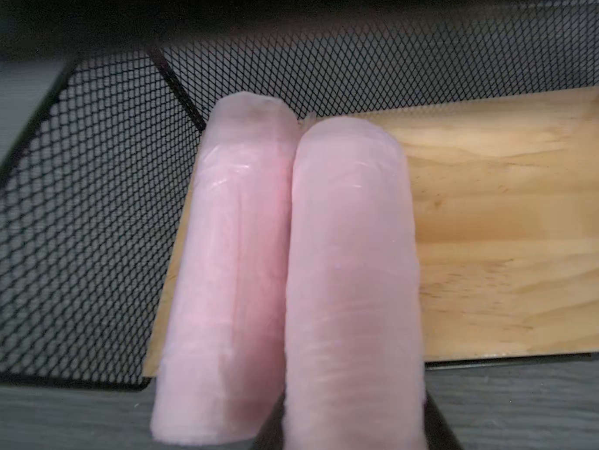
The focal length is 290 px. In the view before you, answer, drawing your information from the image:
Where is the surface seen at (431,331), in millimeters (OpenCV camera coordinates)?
(61, 46, 126)

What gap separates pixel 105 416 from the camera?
0.534ft

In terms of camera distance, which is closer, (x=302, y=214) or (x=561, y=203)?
(x=302, y=214)

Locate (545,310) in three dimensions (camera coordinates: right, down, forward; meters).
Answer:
(0.113, 0.037, 0.116)

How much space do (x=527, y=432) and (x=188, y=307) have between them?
14.8 centimetres

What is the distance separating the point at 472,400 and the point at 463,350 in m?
0.02

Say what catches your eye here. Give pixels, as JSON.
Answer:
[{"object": "pink roll", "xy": [348, 258]}]

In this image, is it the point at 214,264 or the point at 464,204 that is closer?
the point at 214,264

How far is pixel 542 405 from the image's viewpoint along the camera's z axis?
0.11 m

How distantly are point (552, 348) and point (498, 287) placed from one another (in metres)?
0.03

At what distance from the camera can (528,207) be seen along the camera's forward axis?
135mm

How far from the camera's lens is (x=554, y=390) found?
11.3 centimetres

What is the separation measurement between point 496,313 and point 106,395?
0.20 meters

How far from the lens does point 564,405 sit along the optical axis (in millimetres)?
110

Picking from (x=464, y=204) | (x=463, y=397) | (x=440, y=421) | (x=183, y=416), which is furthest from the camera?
(x=464, y=204)

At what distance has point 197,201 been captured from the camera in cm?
13.1

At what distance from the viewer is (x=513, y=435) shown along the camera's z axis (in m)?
0.11

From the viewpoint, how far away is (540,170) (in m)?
0.14
